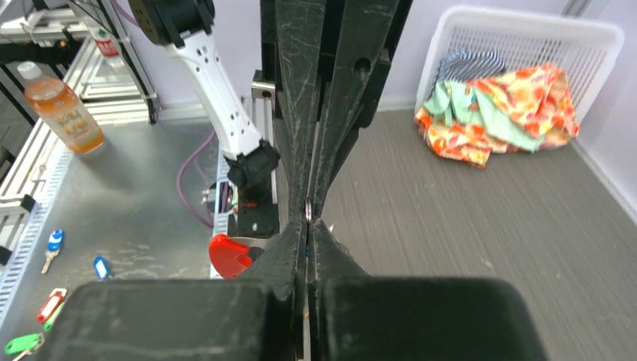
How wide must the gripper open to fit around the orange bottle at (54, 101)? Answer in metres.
approximately 0.079 m
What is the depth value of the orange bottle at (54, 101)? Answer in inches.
approximately 24.9 in
